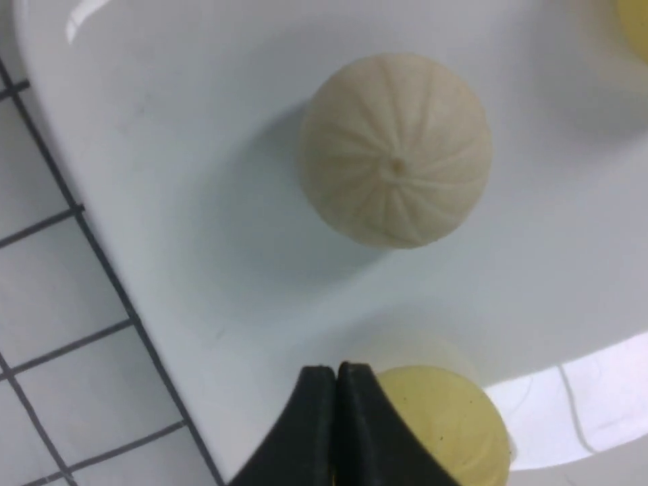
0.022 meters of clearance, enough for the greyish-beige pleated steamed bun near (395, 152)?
No.
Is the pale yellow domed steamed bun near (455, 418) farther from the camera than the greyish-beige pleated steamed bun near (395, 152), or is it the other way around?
The pale yellow domed steamed bun.
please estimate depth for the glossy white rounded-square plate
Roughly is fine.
0.18 meters.
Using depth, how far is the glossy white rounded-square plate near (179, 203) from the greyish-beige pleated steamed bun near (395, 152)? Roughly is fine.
0.07 meters.
